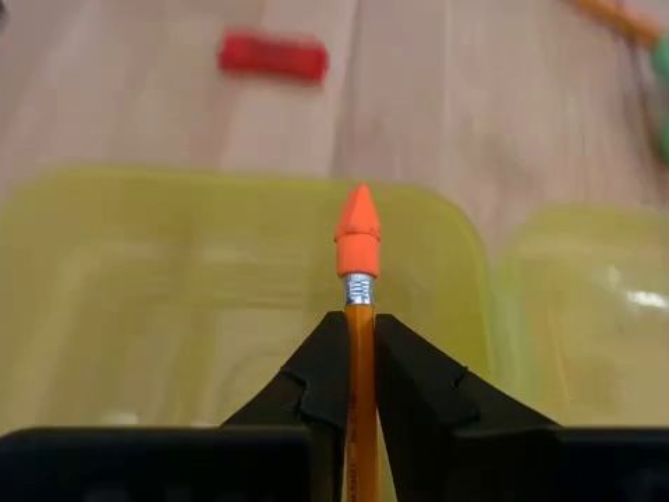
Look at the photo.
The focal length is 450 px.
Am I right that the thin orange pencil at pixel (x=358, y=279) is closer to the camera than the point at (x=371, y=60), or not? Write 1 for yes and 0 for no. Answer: 1
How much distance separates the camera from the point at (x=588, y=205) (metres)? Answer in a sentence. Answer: In camera coordinates, the point at (x=588, y=205) has a depth of 0.177 m.
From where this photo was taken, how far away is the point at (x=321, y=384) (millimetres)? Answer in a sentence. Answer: Looking through the camera, the point at (x=321, y=384) is about 70 mm away.
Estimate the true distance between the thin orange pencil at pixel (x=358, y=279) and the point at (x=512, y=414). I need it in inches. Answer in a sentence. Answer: The Euclidean distance from the thin orange pencil at pixel (x=358, y=279) to the point at (x=512, y=414) measures 2.1 in.
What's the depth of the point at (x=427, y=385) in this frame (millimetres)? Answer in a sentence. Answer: In camera coordinates, the point at (x=427, y=385) has a depth of 71 mm.
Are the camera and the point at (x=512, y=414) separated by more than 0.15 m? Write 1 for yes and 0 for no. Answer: 0
